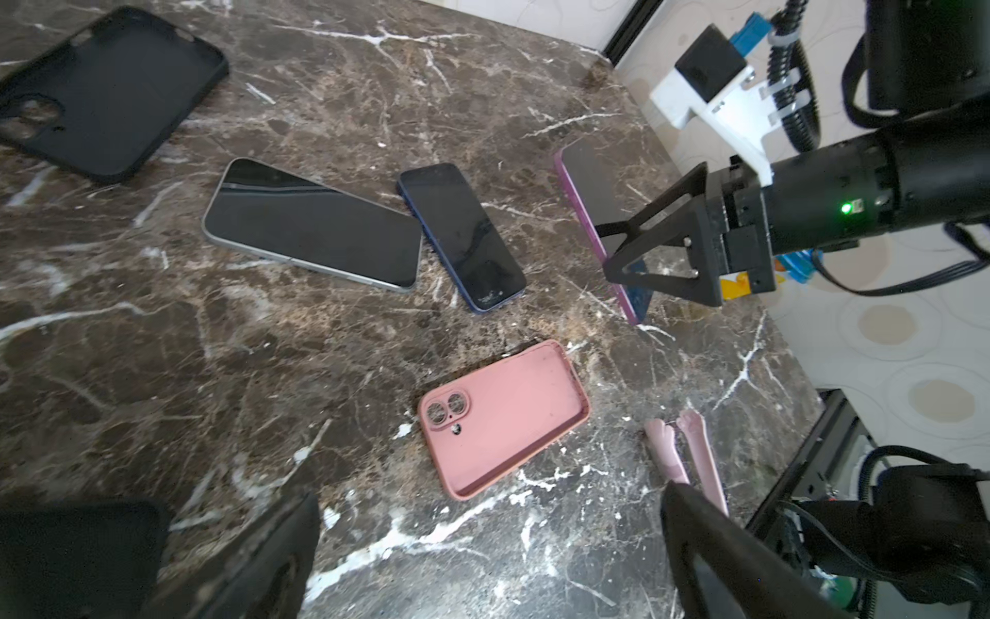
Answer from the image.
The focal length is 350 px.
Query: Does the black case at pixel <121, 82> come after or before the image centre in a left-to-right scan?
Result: before
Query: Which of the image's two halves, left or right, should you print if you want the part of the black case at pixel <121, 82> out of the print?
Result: right
